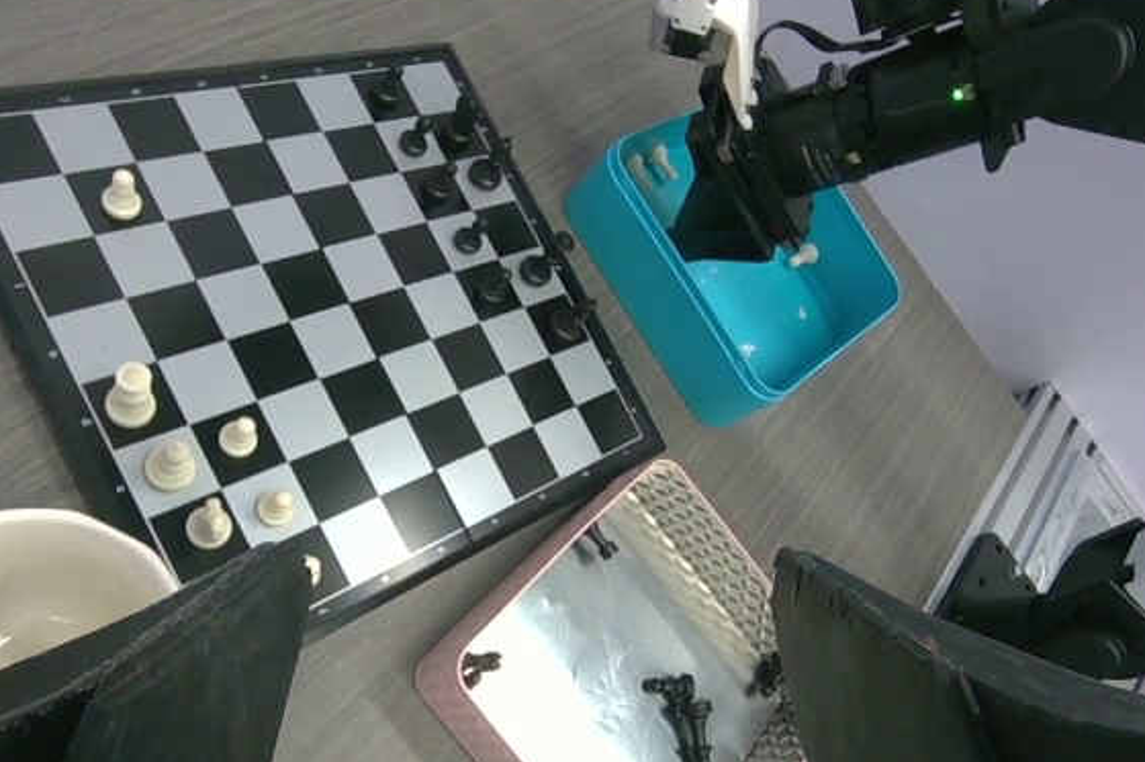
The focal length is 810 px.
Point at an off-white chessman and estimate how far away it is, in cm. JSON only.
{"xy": [129, 403], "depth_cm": 32.7}
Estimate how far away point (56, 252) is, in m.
0.34
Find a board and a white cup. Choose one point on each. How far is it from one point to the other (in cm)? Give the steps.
Board: at (289, 284), depth ~ 39.0 cm
White cup: at (7, 587), depth ~ 24.7 cm
Difference in the image plane ~ 13.2 cm
Depth difference = 39.0 - 24.7 = 14.3 cm
Straight-line distance = sqrt(difference in the image plane**2 + depth difference**2) = sqrt(13.2**2 + 14.3**2) = 19.5 cm
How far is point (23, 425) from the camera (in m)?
0.33
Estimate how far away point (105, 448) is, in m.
0.33
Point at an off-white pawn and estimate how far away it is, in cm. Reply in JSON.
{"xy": [119, 199], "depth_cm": 35.3}
